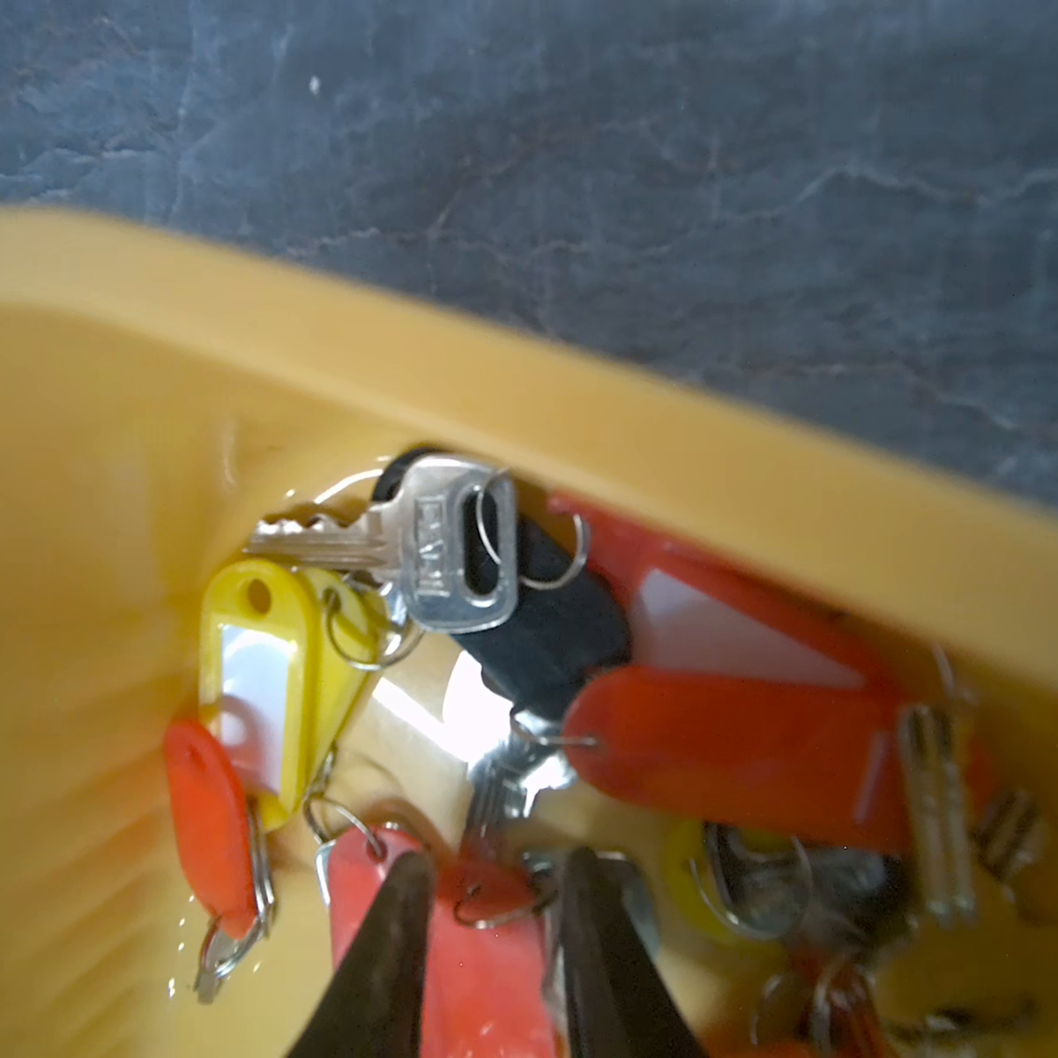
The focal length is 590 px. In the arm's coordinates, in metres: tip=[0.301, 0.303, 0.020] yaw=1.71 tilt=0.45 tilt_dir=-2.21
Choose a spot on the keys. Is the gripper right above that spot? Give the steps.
Keys: at (459, 567)
Going straight down, the gripper lands at: (510, 839)
Offset right in the image ≈ -0.007 m
Offset up in the image ≈ 0.045 m
Image right, in the arm's axes = (cos(yaw), sin(yaw)) = (cos(1.71), sin(1.71)) = (-0.139, 0.990)
Image up, in the arm's axes = (-sin(yaw), cos(yaw)) = (-0.990, -0.139)
Move = offset right × image right + offset up × image up = -0.007 × (-0.139, 0.990) + 0.045 × (-0.990, -0.139) = (-0.044, -0.013) m
Target = tip + move = (0.301, 0.303) + (-0.044, -0.013) = (0.257, 0.290) m
Length of the move = √((-0.044)² + (-0.013)²) = 0.046 m
Lined up (within 0.02 m)? 0.046 ≥ 0.02, so no
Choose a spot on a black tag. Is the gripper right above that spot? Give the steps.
Black tag: at (544, 624)
Going straight down, the gripper lands at: (510, 839)
Offset right in the image ≈ 0.007 m
Offset up in the image ≈ 0.038 m
Image right, in the arm's axes = (cos(yaw), sin(yaw)) = (cos(1.71), sin(1.71)) = (-0.139, 0.990)
Image up, in the arm's axes = (-sin(yaw), cos(yaw)) = (-0.990, -0.139)
Move = offset right × image right + offset up × image up = 0.007 × (-0.139, 0.990) + 0.038 × (-0.990, -0.139) = (-0.039, 0.002) m
Target = tip + move = (0.301, 0.303) + (-0.039, 0.002) = (0.262, 0.305) m
Length of the move = √((-0.039)² + 0.002²) = 0.039 m
Lined up (within 0.02 m)? 0.039 ≥ 0.02, so no
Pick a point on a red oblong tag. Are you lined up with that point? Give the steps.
Red oblong tag: at (473, 972)
Going straight down, the gripper lands at: (510, 839)
Offset right in the image ≈ -0.005 m
Offset up in the image ≈ -0.019 m
Image right, in the arm's axes = (cos(yaw), sin(yaw)) = (cos(1.71), sin(1.71)) = (-0.139, 0.990)
Image up, in the arm's axes = (-sin(yaw), cos(yaw)) = (-0.990, -0.139)
Move = offset right × image right + offset up × image up = -0.005 × (-0.139, 0.990) + (-0.019) × (-0.990, -0.139) = (0.020, -0.002) m
Target = tip + move = (0.301, 0.303) + (0.020, -0.002) = (0.321, 0.301) m
Length of the move = √(0.020² + (-0.002)²) = 0.02010 m
Lined up (within 0.02 m)? 0.02010 ≥ 0.02, so no
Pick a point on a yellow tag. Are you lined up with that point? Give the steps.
Yellow tag: at (261, 679)
Going straight down, the gripper lands at: (510, 839)
Offset right in the image ≈ -0.045 m
Offset up in the image ≈ 0.023 m
Image right, in the arm's axes = (cos(yaw), sin(yaw)) = (cos(1.71), sin(1.71)) = (-0.139, 0.990)
Image up, in the arm's axes = (-sin(yaw), cos(yaw)) = (-0.990, -0.139)
Move = offset right × image right + offset up × image up = -0.045 × (-0.139, 0.990) + 0.023 × (-0.990, -0.139) = (-0.017, -0.048) m
Target = tip + move = (0.301, 0.303) + (-0.017, -0.048) = (0.284, 0.255) m
Length of the move = √((-0.017)² + (-0.048)²) = 0.051 m
Lined up (within 0.02 m)? 0.051 ≥ 0.02, so no
